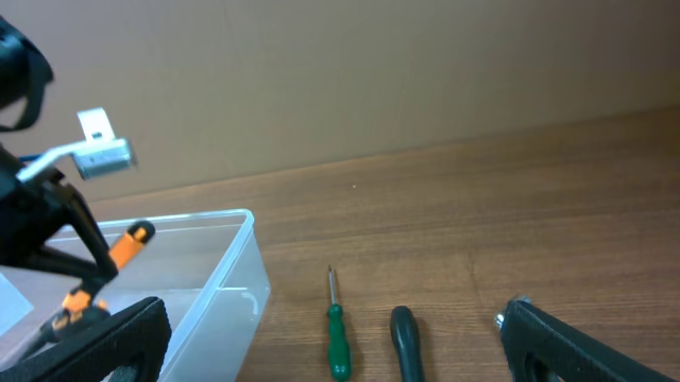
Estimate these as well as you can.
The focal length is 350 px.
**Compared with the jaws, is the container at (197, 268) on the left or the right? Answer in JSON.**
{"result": "left"}

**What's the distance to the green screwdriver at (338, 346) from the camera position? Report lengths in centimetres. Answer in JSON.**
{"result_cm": 28.2}

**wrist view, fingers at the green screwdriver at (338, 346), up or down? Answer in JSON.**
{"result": "down"}

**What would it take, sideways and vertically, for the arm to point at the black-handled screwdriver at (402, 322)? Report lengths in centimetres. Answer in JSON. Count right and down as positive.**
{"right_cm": 5.4, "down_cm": 14.9}

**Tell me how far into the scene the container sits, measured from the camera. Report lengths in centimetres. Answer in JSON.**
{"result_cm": 38.4}

